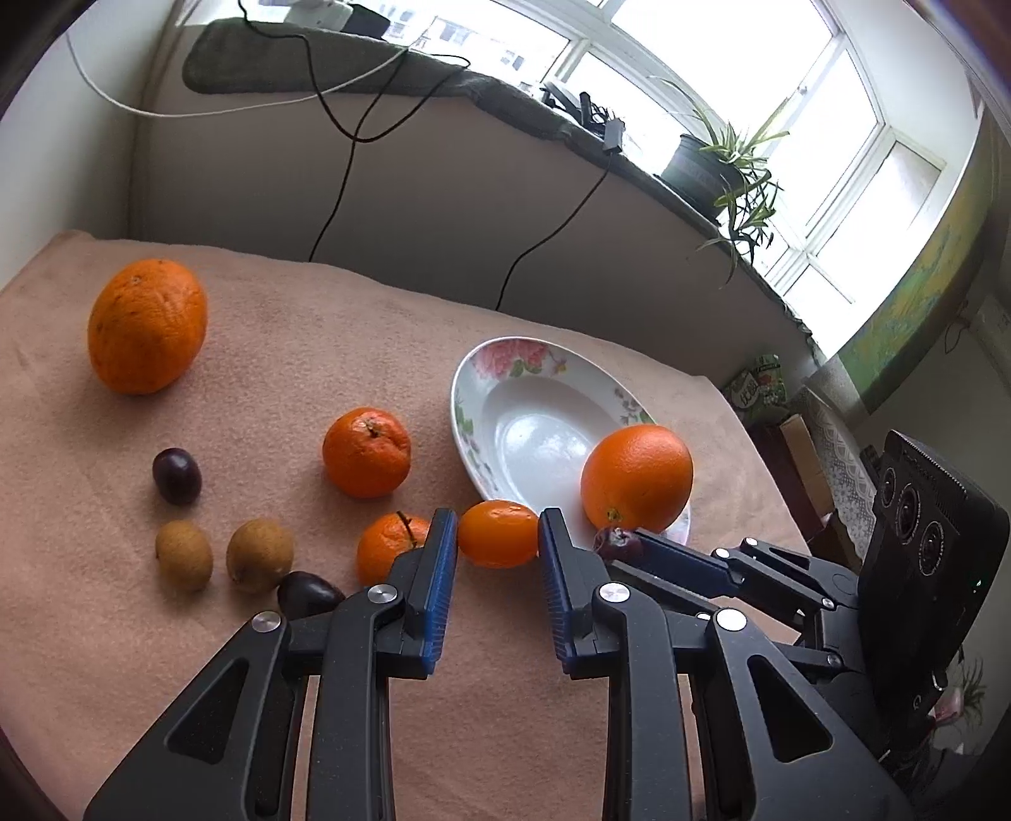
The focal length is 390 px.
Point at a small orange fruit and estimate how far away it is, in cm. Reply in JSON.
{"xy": [498, 533], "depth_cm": 11.9}
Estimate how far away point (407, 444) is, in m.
0.17
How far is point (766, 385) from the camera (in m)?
0.76
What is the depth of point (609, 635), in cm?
7.0
